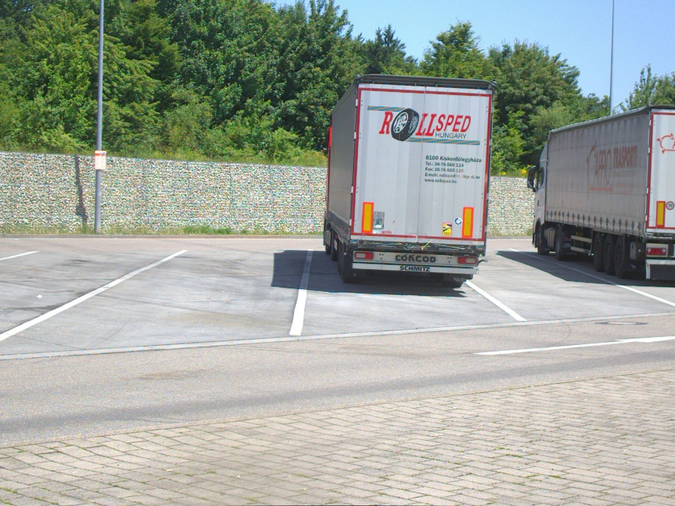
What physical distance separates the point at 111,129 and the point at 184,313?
27251 millimetres

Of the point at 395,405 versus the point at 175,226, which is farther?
the point at 175,226

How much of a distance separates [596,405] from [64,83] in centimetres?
4309

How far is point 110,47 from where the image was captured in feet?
174

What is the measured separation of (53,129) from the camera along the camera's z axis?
1987 inches

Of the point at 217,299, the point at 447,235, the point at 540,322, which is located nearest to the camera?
the point at 540,322

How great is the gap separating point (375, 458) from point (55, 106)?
43186 millimetres

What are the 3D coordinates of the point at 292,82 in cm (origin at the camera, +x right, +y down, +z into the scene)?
(-182, -691, 5876)

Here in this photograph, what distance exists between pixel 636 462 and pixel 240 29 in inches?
1966

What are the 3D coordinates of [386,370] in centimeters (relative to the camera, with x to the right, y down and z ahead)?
(49, 117, 1447)

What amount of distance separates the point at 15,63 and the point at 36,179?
5937mm

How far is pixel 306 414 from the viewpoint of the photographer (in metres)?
10.7

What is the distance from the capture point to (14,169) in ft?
152

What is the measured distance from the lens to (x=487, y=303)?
1012 inches

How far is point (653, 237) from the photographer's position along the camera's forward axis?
32406 mm

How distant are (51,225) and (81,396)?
1393 inches

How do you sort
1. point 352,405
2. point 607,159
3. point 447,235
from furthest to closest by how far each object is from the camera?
point 607,159 → point 447,235 → point 352,405

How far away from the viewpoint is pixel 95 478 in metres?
7.62

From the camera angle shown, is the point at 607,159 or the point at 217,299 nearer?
the point at 217,299

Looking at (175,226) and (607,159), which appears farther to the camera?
(175,226)

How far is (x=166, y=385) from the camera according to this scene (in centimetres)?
1300

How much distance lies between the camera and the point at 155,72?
53.5 meters

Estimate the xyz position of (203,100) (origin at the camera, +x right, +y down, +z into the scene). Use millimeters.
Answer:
(-5016, -5648, 53883)
